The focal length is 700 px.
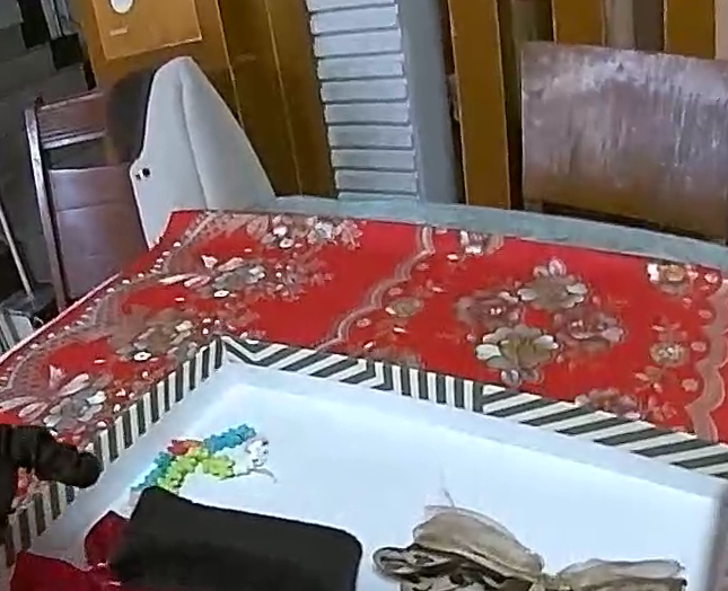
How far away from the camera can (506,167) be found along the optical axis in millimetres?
1180

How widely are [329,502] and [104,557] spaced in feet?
0.391

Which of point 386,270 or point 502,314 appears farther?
point 386,270

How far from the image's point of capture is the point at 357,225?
2.182ft

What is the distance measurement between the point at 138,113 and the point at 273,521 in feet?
3.186

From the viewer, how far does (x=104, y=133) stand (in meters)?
1.147

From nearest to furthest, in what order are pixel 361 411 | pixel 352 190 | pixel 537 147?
1. pixel 361 411
2. pixel 537 147
3. pixel 352 190

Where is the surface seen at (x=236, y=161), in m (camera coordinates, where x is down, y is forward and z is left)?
(-0.227, 1.116, 0.205)

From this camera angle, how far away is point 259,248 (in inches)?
26.82

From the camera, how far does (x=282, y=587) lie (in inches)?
10.60

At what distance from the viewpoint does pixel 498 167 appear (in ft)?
3.905

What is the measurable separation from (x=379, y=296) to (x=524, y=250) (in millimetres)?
132

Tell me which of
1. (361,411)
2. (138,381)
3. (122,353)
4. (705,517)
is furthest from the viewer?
(122,353)

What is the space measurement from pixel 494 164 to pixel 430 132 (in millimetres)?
172

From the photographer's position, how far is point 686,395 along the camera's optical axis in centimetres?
39.3

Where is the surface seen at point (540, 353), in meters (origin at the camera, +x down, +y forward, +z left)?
(0.036, 0.452, -0.117)

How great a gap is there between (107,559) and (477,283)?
1.197ft

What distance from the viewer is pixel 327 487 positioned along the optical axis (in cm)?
35.4

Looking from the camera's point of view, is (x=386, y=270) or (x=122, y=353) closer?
(x=122, y=353)

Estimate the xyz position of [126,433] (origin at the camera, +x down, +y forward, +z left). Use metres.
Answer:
(0.076, 0.383, 0.139)

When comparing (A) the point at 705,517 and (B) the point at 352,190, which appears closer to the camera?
(A) the point at 705,517

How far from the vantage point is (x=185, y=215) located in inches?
30.06

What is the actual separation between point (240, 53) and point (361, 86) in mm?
233
